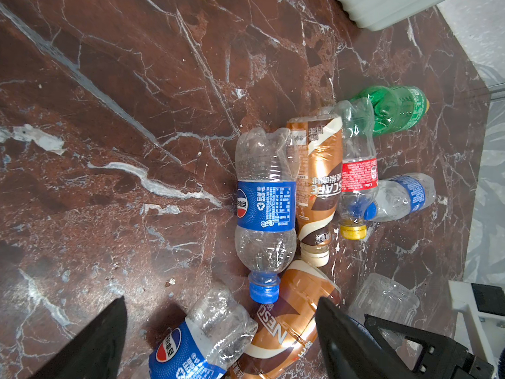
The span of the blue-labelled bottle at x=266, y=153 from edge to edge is 0.053 metres.
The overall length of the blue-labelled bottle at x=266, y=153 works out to 0.152 metres.
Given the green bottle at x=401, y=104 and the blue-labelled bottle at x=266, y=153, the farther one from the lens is the green bottle.
